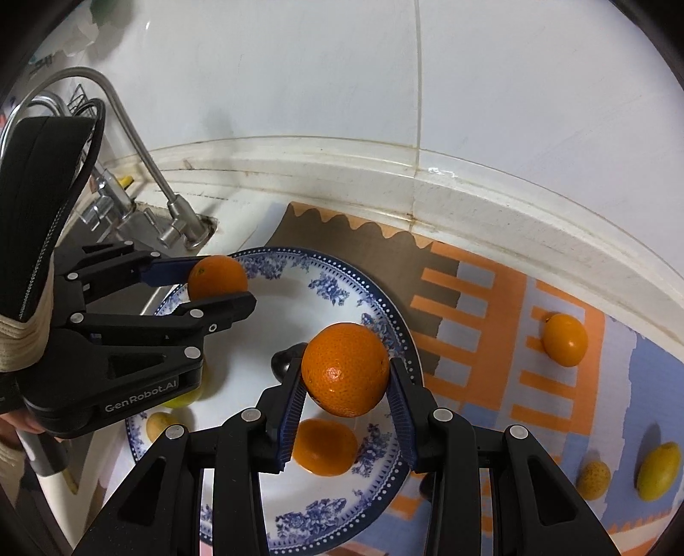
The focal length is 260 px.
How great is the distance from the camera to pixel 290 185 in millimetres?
246

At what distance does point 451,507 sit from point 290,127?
0.265 meters

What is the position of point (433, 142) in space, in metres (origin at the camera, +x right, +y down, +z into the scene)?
(0.063, -0.110, 0.161)

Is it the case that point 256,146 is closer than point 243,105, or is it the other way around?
point 243,105

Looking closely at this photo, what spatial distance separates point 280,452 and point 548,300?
0.197m

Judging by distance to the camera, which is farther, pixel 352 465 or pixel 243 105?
pixel 243 105

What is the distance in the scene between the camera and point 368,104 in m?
0.156

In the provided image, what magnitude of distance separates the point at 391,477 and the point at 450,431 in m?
0.069

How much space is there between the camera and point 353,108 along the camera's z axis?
0.164m

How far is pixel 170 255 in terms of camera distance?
0.258 m

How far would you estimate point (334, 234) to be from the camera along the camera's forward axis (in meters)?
0.207

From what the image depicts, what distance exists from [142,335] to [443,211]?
212mm

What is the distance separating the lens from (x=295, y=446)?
0.111m

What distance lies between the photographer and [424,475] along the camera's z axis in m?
0.116

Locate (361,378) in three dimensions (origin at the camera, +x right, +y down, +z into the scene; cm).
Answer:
(0.6, 3.0, 9.1)

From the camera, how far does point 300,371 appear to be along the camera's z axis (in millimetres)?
102

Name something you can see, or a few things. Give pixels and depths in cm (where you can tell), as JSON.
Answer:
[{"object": "small orange fruit", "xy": [564, 340], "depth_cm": 12.1}, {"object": "yellow fruit", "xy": [658, 471]}, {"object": "patterned orange-and-blue mat", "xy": [513, 342], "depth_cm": 14.8}, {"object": "plate", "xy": [329, 496], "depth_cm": 10.9}]
